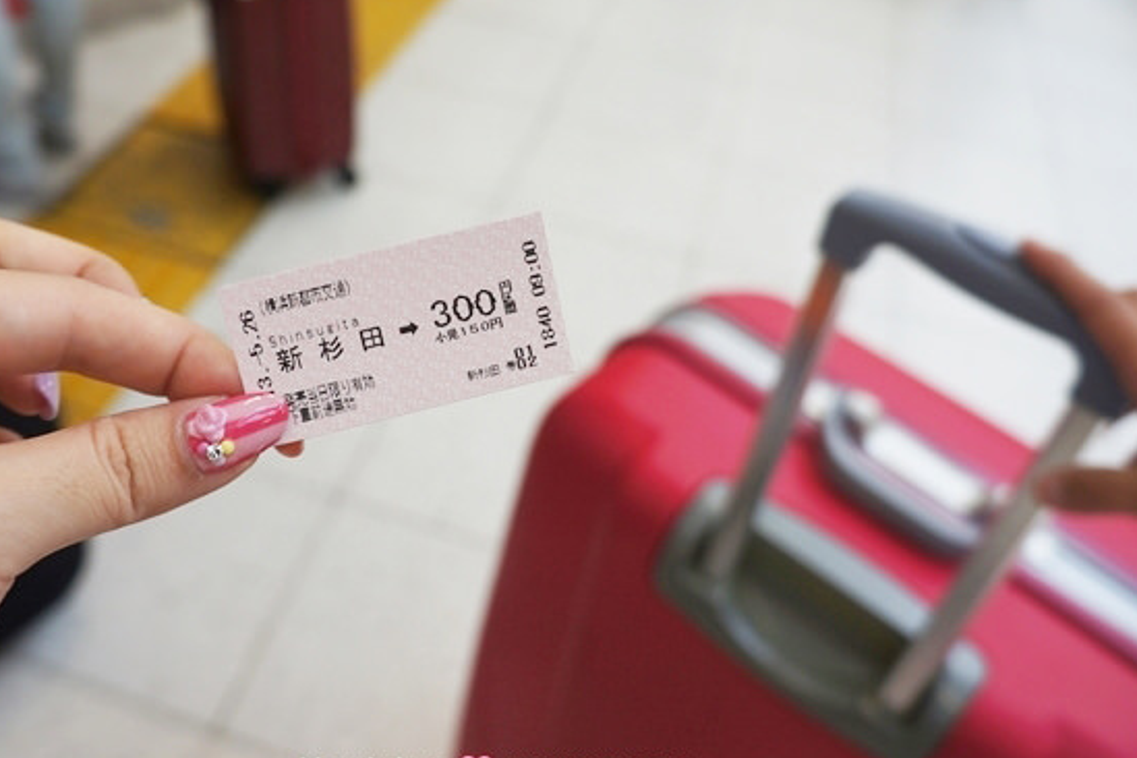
Longest side of the black handle grip located at <974, 278> — how long? Report lengths in m. Digits only.
Answer:
0.20
Which of the black handle grip located at <974, 278> or the suitcase shell located at <282, 40> is the shorter distance from the camera?
Answer:
black handle grip
